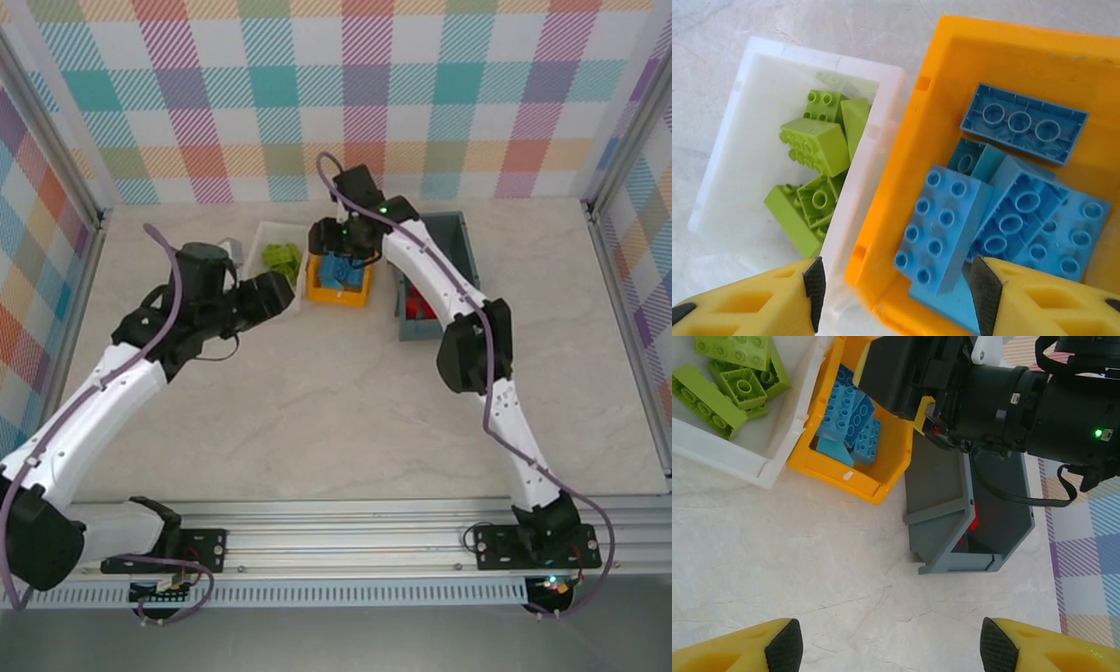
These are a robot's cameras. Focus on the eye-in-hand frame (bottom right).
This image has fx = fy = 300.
To line the gripper up with the dark grey bin at (943, 500), it needs to move 6.8 centimeters right.
The dark grey bin at (943, 500) lies at roughly 37.7 centimeters from the camera.
